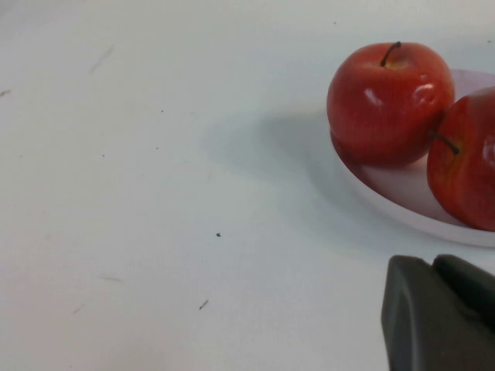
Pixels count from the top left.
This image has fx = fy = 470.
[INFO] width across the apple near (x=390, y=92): 7.5cm
